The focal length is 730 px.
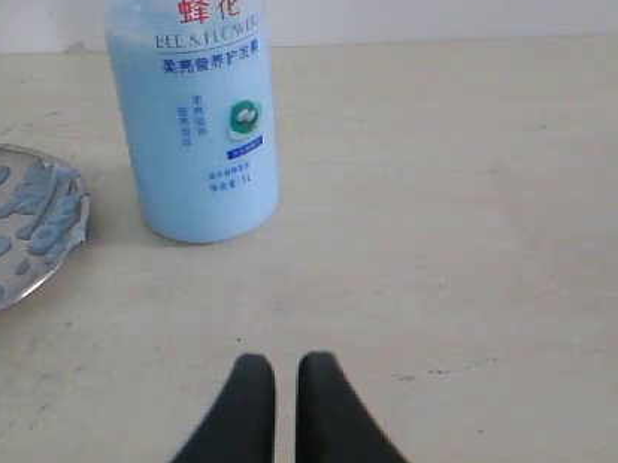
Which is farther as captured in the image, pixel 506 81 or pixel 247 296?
pixel 506 81

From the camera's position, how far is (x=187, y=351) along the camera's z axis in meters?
0.368

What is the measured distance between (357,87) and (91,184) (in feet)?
0.760

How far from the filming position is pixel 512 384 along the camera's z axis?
0.345m

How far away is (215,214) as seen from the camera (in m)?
0.424

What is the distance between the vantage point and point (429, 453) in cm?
31.6

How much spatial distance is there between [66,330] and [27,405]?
1.94 inches

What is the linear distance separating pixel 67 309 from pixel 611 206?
1.063 ft

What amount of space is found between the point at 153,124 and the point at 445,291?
180 millimetres

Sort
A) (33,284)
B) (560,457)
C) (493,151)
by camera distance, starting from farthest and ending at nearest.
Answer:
(493,151) > (33,284) > (560,457)

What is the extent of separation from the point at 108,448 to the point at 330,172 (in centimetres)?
24.3

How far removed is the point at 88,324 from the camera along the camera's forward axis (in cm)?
38.7

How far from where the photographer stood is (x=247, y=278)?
412 millimetres

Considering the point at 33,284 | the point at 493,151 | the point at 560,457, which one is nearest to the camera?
the point at 560,457

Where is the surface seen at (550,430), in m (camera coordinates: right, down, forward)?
(0.103, 0.085, 0.323)

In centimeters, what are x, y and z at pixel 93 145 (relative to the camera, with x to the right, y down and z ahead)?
(-16.0, -6.4, 54.1)

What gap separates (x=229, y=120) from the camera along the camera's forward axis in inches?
15.39

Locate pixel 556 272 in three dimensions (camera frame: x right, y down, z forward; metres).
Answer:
(0.135, 0.022, 0.407)

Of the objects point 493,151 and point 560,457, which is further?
point 493,151

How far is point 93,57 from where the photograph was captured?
26.45 inches

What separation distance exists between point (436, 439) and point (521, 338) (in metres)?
0.077

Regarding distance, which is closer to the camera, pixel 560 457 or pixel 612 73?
pixel 560 457

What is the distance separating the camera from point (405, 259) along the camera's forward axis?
0.421 meters
